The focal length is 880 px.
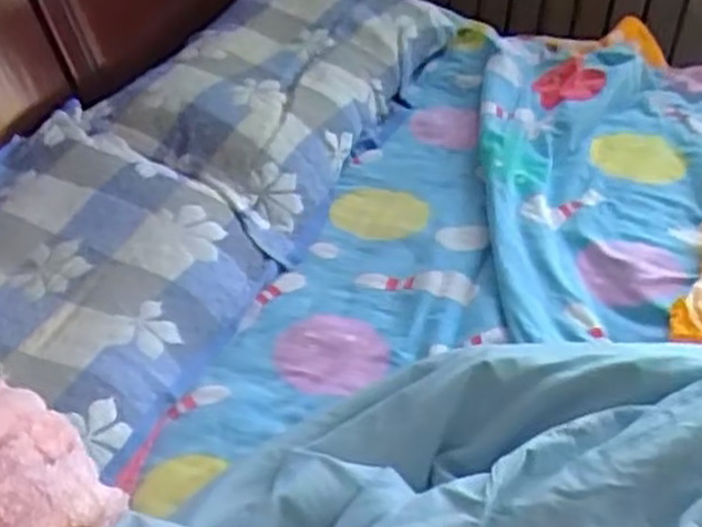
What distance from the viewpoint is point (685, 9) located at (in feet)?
6.368

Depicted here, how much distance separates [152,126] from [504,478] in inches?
28.58

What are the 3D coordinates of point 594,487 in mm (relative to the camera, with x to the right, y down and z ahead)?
(210, 195, 800)

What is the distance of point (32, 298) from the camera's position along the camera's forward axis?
1.031 metres

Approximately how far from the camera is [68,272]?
1.066 m

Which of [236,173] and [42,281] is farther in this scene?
[236,173]

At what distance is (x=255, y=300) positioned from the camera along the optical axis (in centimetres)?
115.5

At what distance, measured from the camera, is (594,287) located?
1.196 metres

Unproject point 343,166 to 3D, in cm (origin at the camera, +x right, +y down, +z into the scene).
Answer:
(-1.2, -15.2, 137.9)

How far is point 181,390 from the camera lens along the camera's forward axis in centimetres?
102.0

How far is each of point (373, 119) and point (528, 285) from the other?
417 millimetres

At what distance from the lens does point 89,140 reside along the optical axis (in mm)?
1228

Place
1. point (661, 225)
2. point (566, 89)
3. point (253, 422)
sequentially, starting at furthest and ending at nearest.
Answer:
point (566, 89), point (661, 225), point (253, 422)

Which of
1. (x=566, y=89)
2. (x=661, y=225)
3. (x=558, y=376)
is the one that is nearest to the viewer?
(x=558, y=376)

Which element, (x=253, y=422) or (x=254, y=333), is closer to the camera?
(x=253, y=422)

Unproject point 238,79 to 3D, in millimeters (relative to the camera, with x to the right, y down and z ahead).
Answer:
(-171, -281, 1328)

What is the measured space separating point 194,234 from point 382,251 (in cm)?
26.4

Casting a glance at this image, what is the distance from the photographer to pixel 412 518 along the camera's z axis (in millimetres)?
766

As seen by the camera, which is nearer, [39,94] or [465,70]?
[39,94]

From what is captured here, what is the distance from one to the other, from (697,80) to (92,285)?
103.9cm

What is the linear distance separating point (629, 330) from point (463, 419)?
28.7 centimetres

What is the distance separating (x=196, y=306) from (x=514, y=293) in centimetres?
40.3

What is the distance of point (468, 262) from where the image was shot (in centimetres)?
120.7
